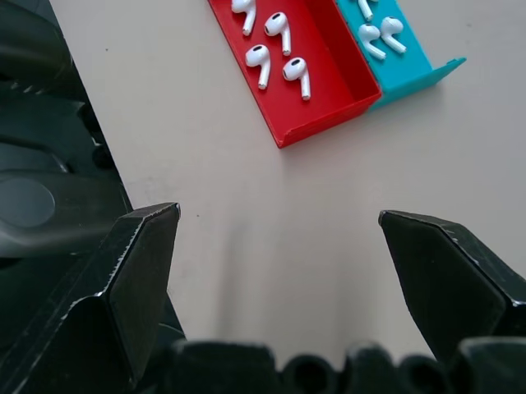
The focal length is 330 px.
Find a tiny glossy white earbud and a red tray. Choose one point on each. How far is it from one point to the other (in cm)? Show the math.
Tiny glossy white earbud: at (391, 26), depth ≈ 23.8 cm
Red tray: at (343, 86), depth ≈ 23.4 cm
Offset across the image ≈ 5.9 cm
Depth offset = 23.8 - 23.4 = 0.4 cm
Total distance = √(offset across the image² + depth offset²) = √(5.9² + 0.4²) = 5.9 cm
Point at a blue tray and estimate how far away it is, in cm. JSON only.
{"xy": [391, 75], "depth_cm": 23.7}
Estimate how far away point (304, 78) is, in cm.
23.1
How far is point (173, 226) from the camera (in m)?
0.098
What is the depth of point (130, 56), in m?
0.233
